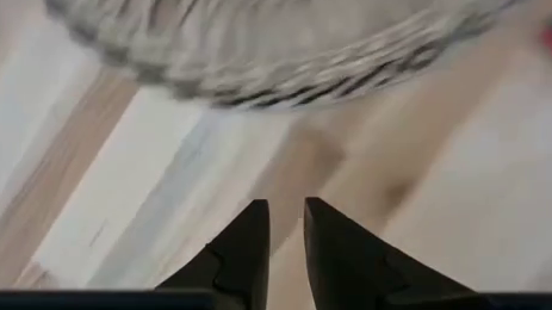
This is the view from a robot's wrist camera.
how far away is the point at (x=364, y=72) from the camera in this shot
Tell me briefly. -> In camera coordinates, the point at (x=364, y=72) has a depth of 0.230 m.
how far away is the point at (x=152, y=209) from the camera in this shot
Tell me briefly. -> In camera coordinates, the point at (x=152, y=209) has a depth of 0.249 m.
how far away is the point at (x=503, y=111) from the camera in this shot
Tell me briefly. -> In camera coordinates, the point at (x=503, y=111) has a depth of 0.232 m.
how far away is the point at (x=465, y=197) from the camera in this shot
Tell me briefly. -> In camera coordinates, the point at (x=465, y=197) has a depth of 0.237 m.
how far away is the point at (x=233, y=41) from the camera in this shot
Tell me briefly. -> In camera coordinates, the point at (x=233, y=41) has a depth of 0.232 m.
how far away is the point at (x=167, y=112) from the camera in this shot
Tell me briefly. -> In camera coordinates, the point at (x=167, y=112) has a depth of 0.242 m.
